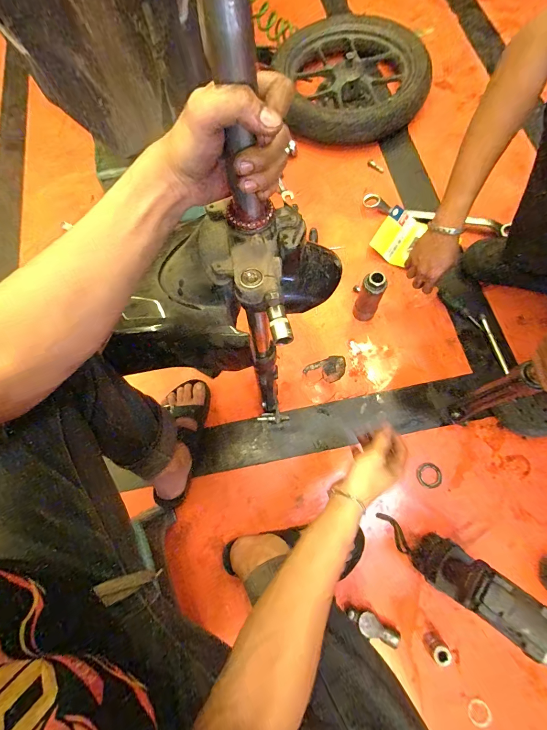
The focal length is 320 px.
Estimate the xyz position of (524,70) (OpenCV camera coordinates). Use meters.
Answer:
(0.362, -0.425, 0.459)

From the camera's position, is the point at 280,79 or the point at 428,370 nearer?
the point at 280,79

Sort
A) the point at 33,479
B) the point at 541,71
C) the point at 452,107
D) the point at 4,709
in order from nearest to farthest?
the point at 4,709
the point at 33,479
the point at 541,71
the point at 452,107

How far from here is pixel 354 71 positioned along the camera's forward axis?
3.322 feet

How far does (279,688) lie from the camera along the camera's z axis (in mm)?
296

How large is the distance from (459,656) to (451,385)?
0.524m

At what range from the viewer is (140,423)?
52.3cm

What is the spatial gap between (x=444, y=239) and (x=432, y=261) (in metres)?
0.046

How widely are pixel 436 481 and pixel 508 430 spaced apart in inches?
8.01

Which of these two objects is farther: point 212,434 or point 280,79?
point 212,434

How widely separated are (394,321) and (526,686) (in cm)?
75.0

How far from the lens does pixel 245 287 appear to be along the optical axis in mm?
314

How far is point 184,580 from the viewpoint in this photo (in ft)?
2.058

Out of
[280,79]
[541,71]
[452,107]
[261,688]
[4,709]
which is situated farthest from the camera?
[452,107]

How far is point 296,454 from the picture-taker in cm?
71.0

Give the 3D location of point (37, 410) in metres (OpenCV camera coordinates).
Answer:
(-0.265, 0.051, 0.356)

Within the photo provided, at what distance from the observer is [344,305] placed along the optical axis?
2.677 feet

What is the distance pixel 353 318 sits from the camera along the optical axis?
0.802 metres

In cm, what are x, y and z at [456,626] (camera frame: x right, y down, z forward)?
(35.6, 50.9, 61.9)

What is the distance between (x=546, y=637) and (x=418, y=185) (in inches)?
45.83

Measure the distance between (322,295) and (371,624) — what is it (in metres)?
0.610

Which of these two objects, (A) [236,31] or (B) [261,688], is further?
(B) [261,688]

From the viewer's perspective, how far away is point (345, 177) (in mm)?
937
